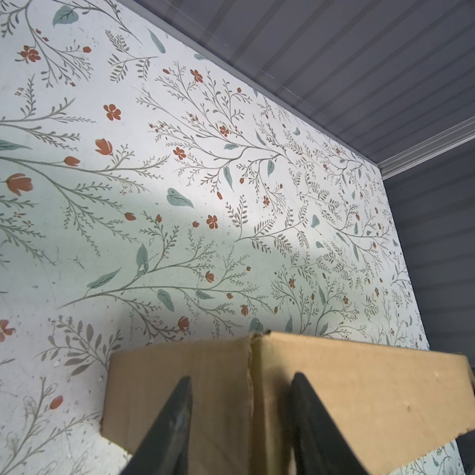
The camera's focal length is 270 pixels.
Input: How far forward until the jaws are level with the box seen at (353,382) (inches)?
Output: 0.6 inches
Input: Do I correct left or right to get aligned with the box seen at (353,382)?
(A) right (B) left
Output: A
